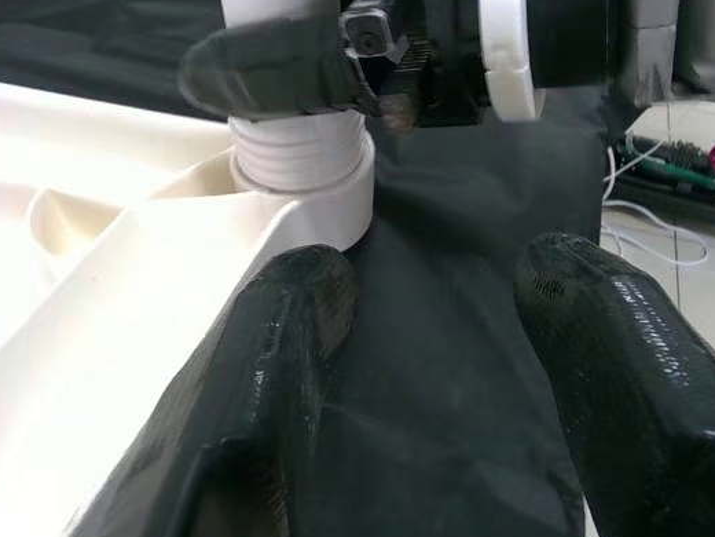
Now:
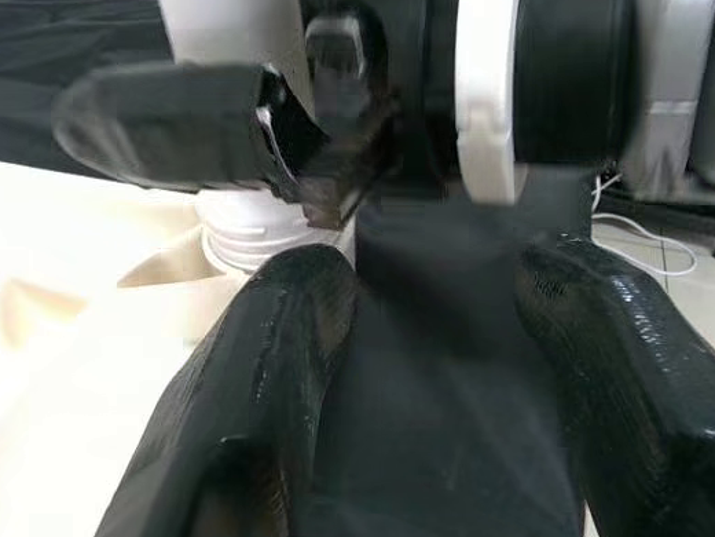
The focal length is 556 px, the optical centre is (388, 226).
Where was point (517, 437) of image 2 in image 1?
[522, 361]
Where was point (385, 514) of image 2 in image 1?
[392, 422]
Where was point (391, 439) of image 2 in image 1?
[400, 358]
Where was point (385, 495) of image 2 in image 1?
[393, 406]
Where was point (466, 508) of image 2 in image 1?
[470, 421]
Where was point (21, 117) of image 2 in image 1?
[50, 59]
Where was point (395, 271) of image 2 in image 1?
[409, 211]
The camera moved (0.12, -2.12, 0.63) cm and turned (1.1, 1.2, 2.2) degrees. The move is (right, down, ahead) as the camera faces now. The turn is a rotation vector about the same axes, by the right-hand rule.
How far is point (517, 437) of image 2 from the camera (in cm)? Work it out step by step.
Same point in image 1: (522, 361)
Lens distortion: small
Corrected for the turn = (522, 361) rotated by (-1.1, -1.2, -2.2) degrees = (516, 367)
Shift in y = 367 - 437 = -70 px
Pixels from centre = 367 - 226 = 141 px
Depth = (focal length × move down - pixels from centre × move ahead) / shift = (556 × (-2.12) - 141 × 0.63) / (-70) = (-1178.72 - 88.83) / (-70) = -1267.55 / (-70) = 18.1 cm
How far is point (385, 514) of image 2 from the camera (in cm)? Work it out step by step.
Same point in image 1: (392, 422)
Lens distortion: small
Corrected for the turn = (392, 422) rotated by (-1.1, -1.2, -2.2) degrees = (388, 434)
Shift in y = 434 - 514 = -80 px
Pixels from centre = 434 - 226 = 208 px
Depth = (focal length × move down - pixels from centre × move ahead) / shift = (556 × (-2.12) - 208 × 0.63) / (-80) = (-1178.72 - 131.04) / (-80) = -1309.76 / (-80) = 16.4 cm
